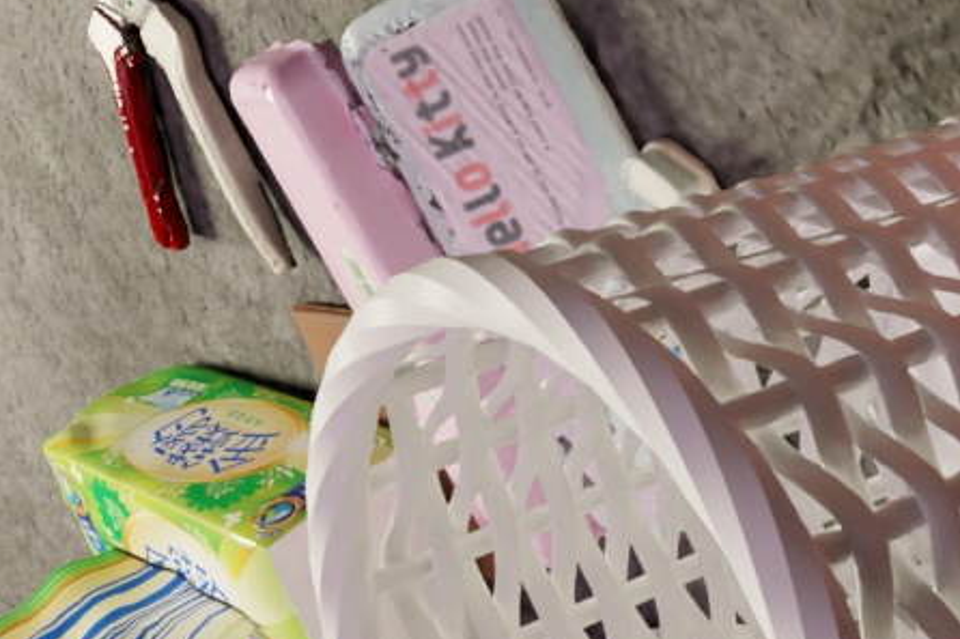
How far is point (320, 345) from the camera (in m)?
0.772
